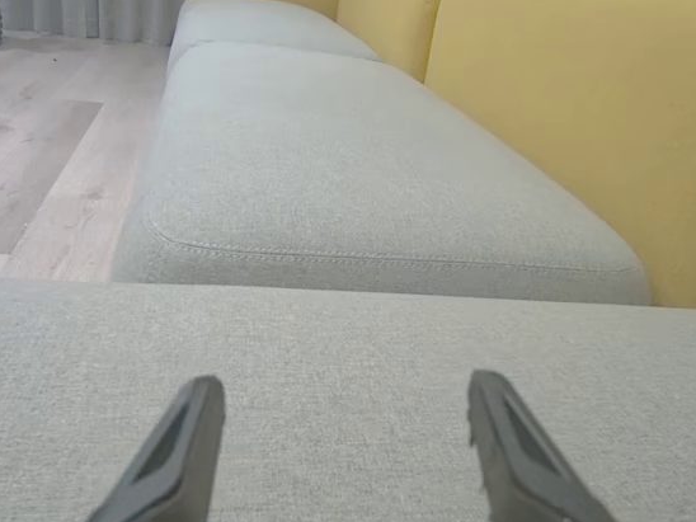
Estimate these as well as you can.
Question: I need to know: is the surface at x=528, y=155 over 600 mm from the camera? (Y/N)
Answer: Y.

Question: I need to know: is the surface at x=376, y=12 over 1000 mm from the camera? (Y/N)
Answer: Y.

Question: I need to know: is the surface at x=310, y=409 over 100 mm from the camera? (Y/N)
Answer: Y.

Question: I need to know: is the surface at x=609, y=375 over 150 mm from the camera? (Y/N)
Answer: Y.

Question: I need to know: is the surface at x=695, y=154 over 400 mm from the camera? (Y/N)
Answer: Y.

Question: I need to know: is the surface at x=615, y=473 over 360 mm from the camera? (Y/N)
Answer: N.

